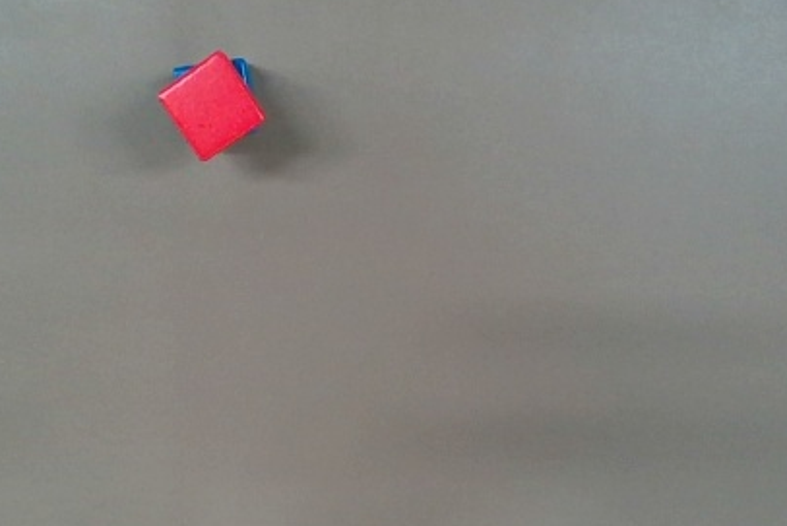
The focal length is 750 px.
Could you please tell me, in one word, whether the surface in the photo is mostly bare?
Yes
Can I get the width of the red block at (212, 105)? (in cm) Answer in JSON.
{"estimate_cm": 4.8}
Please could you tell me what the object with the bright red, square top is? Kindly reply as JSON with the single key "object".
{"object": "block"}
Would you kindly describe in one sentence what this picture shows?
A red block sits on top of a blue object on an otherwise empty grey surface, seen from above.
